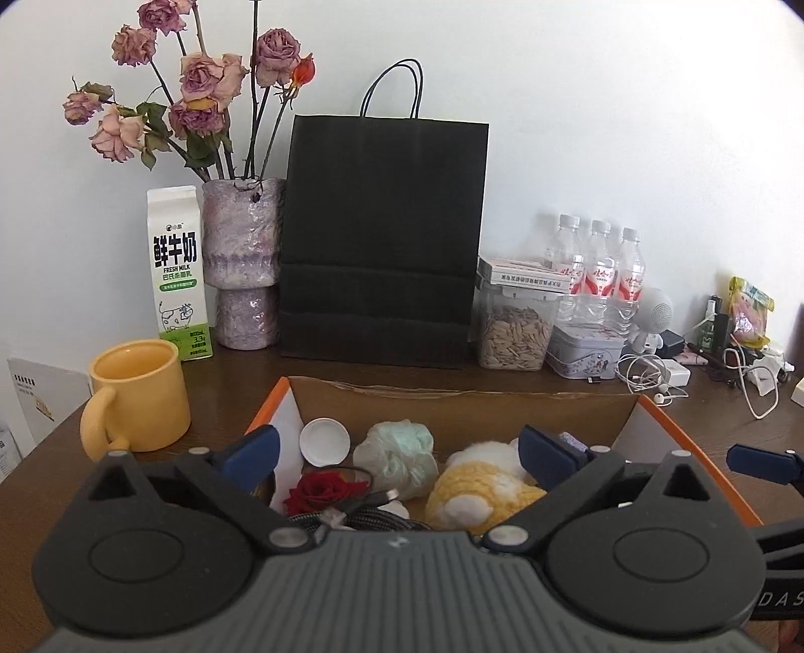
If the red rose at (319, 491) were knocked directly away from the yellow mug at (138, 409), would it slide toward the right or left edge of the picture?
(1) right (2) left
1

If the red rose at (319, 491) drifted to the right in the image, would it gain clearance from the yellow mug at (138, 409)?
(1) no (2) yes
2

